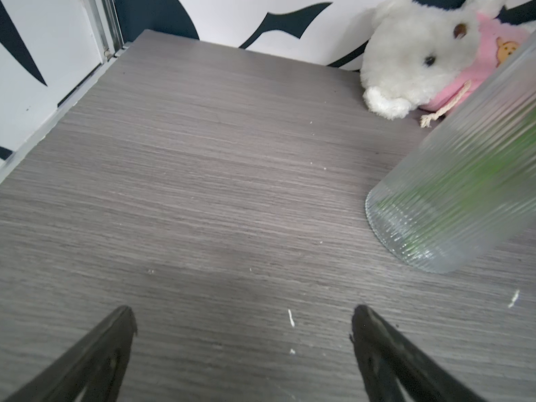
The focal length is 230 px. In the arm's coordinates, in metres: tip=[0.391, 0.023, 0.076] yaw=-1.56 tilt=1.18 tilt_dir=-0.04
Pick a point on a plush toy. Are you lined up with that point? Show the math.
Plush toy: at (435, 51)
Going straight down, the gripper lands at: (226, 345)
Gap right in the picture: about 0.227 m
Gap up in the picture: about 0.263 m
Picture right, in the arm's axes = (cos(yaw), sin(yaw)) = (cos(-1.56), sin(-1.56)) = (0.011, -1.000)
Picture up, in the arm's axes = (-sin(yaw), cos(yaw)) = (1.000, 0.011)
Move = gap right * picture right + gap up * picture up = 0.227 * (0.011, -1.000) + 0.263 * (1.000, 0.011) = (0.265, -0.224) m
Goal = tip + move = (0.391, 0.023) + (0.265, -0.224) = (0.656, -0.201) m
Distance to move = sqrt(0.265^2 + (-0.224)^2) = 0.347 m
Lined up (within 0.02 m)? 0.347 >= 0.02, so no
